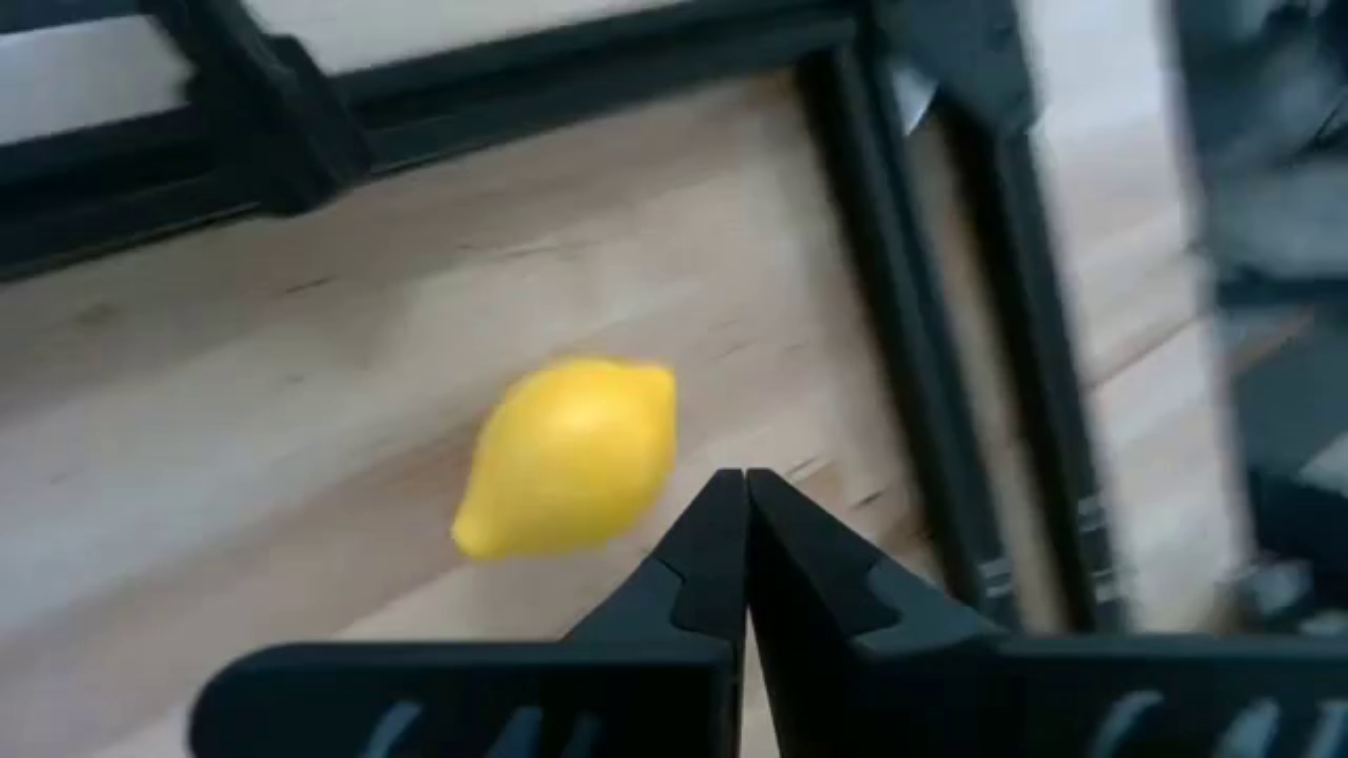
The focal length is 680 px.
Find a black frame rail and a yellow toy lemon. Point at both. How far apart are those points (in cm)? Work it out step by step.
Black frame rail: pixel (927, 316), depth ≈ 22.7 cm
Yellow toy lemon: pixel (565, 451), depth ≈ 14.4 cm
Difference in the image plane ≈ 11.3 cm
Depth difference = 22.7 - 14.4 = 8.3 cm
Distance = sqrt(difference in the image plane^2 + depth difference^2) = sqrt(11.3^2 + 8.3^2) = 14.0 cm
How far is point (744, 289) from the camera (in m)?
0.217
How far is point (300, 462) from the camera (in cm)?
16.6
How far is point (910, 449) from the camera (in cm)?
24.5
